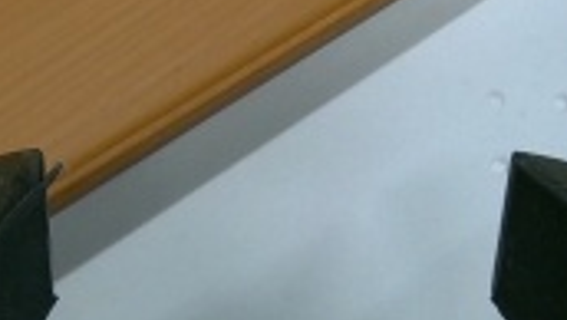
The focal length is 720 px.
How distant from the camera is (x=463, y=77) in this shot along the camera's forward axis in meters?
0.160

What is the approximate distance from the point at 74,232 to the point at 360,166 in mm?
58

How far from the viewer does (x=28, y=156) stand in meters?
0.091

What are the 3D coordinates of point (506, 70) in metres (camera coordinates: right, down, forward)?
(0.048, -0.019, 0.162)

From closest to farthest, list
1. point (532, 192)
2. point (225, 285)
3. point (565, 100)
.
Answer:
point (532, 192)
point (225, 285)
point (565, 100)

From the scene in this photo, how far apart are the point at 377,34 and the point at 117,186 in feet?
0.218

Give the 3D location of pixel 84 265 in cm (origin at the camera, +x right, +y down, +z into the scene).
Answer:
(-3.7, 1.9, 12.8)

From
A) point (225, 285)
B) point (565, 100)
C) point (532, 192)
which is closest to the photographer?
point (532, 192)

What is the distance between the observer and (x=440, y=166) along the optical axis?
0.491ft

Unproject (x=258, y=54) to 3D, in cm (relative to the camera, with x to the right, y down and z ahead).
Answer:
(-0.6, -2.2, 15.1)

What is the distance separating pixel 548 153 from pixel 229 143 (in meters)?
0.067

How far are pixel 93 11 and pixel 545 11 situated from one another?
0.337 feet

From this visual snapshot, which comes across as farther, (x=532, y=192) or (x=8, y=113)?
(x=8, y=113)

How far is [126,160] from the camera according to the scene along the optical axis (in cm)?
13.3

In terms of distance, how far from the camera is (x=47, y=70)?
140 millimetres

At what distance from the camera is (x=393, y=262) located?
0.139m

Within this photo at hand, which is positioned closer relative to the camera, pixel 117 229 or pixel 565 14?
pixel 117 229

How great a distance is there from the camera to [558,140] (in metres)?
0.157

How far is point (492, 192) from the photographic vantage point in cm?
14.9

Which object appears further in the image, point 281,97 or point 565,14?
point 565,14

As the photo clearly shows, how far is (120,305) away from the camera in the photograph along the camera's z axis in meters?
0.127
